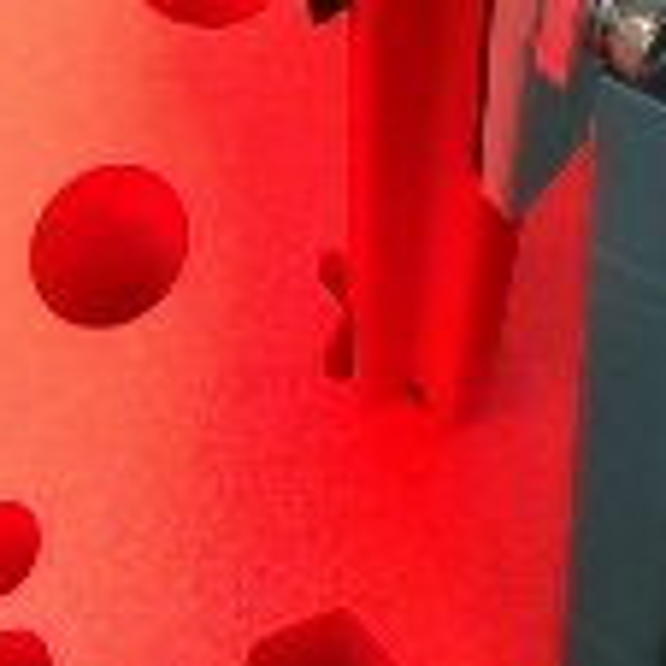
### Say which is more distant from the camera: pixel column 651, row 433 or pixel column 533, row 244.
pixel column 651, row 433

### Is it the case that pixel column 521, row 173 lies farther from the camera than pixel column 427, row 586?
no

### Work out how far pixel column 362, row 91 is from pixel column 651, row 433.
14.5 cm

